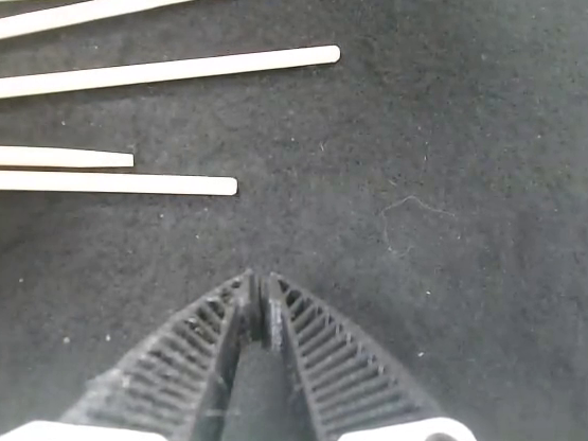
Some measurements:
Q1. How far off is pixel (554, 73) from whoever took this picture?
A1. 7.9 inches.

Q2. Out of pixel (83, 299) and pixel (353, 199), which is closer in?
A2. Pixel (83, 299).

Q3. What depth would a depth sensor at the camera report for pixel (64, 276)?
A3. 5.8 inches.

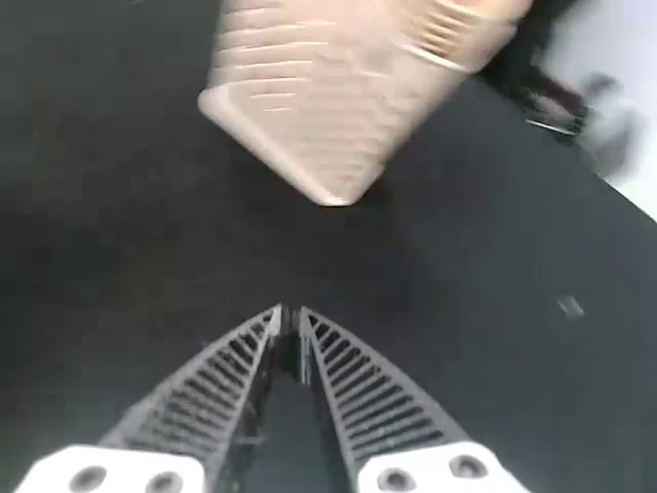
Q4. How far off is pixel (501, 161) from whoever took this picture?
A4. 16.7 inches.

Q5. Out of pixel (374, 414) and pixel (224, 27), which is closer in?
A5. Pixel (374, 414).

Q6. What depth would a depth sensor at the camera report for pixel (265, 176)?
A6. 13.5 inches.

